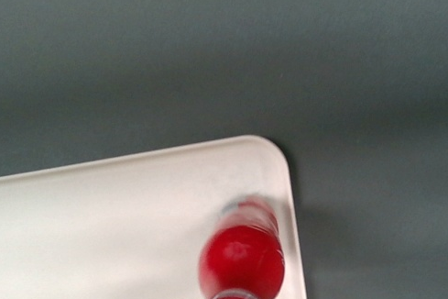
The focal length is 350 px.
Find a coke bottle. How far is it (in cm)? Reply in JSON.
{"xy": [242, 260], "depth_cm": 18.4}
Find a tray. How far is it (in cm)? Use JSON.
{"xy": [88, 257], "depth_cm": 34.0}
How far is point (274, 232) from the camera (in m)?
0.23
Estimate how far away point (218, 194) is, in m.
0.32
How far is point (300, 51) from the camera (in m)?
0.30
